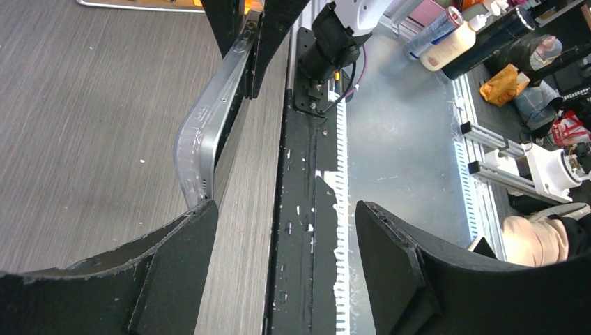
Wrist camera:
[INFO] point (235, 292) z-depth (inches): 15.4
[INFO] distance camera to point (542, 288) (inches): 1.8
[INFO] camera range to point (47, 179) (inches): 13.2
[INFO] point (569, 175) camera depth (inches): 31.1
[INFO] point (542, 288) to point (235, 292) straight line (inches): 15.5
